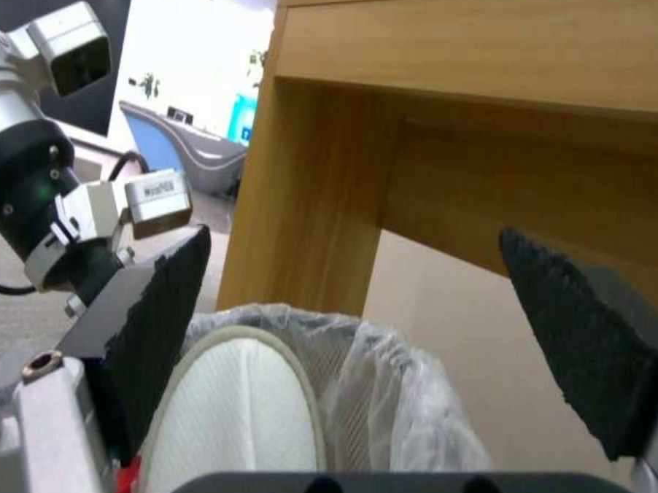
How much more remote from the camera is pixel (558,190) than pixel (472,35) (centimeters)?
24.4

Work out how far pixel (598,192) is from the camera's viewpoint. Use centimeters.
55.5

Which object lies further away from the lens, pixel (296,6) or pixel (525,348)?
pixel (525,348)

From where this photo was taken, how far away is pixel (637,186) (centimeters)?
52.6

